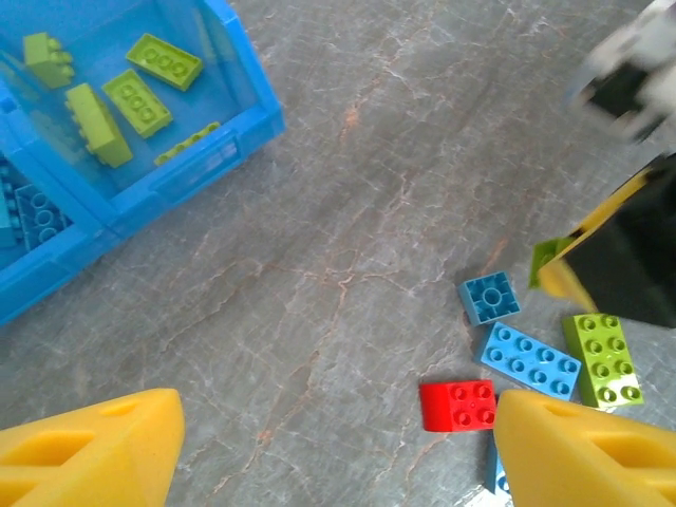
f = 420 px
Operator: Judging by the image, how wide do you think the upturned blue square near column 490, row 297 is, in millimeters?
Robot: about 37 mm
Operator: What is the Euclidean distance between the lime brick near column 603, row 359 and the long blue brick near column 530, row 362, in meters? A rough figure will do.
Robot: about 0.05 m
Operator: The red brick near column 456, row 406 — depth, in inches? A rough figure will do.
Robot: about 11 in
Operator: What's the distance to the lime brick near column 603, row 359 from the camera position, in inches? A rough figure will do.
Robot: about 11 in
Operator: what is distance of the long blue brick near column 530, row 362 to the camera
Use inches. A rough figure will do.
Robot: about 11 in
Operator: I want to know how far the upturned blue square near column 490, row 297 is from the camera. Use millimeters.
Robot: about 306 mm
